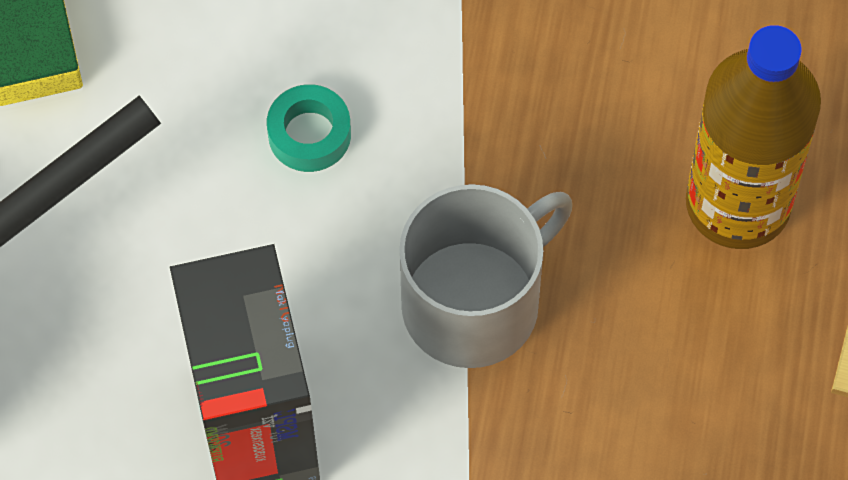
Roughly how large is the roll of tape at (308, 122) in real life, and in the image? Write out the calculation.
Physical size ≈ 5.8 cm
Edge pixels: (308, 84), (308, 171)
Apparent size = 171 - 84 = 87 px
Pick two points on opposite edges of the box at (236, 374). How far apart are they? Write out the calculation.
Physical size ≈ 6.1 cm
Edge pixels: (195, 383), (301, 360)
Apparent size = √((301 - 195)² + (383 - 360)²) = 108 px
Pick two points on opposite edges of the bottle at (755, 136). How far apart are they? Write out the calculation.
Physical size ≈ 6.7 cm
Edge pixels: (700, 122), (808, 151)
Apparent size = √((808 - 700)² + (151 - 122)²) = 112 px
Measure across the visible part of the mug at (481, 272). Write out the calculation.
Physical size ≈ 11.8 cm
Edge pixels: (473, 367), (489, 187)
Apparent size = √((489 - 473)² + (367 - 187)²) = 181 px
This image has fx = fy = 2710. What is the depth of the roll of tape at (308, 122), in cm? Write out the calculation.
Depth = focal length × physical size / apparent size = 2710 × 5.8 / 87 = 180.7 cm
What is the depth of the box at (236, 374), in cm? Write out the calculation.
Depth = focal length × physical size / apparent size = 2710 × 6.1 / 108 = 153.1 cm
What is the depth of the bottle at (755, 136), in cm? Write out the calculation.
Depth = focal length × physical size / apparent size = 2710 × 6.7 / 112 = 162.1 cm
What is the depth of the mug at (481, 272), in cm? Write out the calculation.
Depth = focal length × physical size / apparent size = 2710 × 11.8 / 181 = 176.7 cm
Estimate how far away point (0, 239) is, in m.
1.635
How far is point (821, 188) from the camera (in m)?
1.754
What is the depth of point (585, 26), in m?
1.803
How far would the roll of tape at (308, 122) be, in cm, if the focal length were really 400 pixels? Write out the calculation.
Depth = focal length × physical size / apparent size = 400 × 5.8 / 87 = 26.7 cm
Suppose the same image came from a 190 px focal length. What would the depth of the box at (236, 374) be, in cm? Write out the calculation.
Depth = focal length × physical size / apparent size = 190 × 6.1 / 108 = 10.7 cm
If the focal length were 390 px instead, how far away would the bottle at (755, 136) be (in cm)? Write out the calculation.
Depth = focal length × physical size / apparent size = 390 × 6.7 / 112 = 23.3 cm
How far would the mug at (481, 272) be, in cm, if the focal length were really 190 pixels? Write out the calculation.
Depth = focal length × physical size / apparent size = 190 × 11.8 / 181 = 12.4 cm
